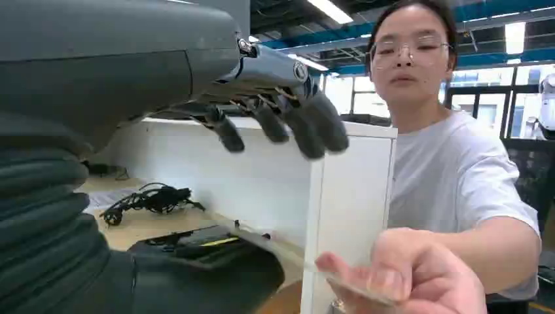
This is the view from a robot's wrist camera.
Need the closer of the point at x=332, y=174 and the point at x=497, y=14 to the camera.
the point at x=332, y=174

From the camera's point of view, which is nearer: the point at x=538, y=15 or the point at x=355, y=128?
the point at x=355, y=128

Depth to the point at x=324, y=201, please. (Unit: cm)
33.3 centimeters

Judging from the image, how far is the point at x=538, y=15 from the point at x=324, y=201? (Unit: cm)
337.3 centimeters

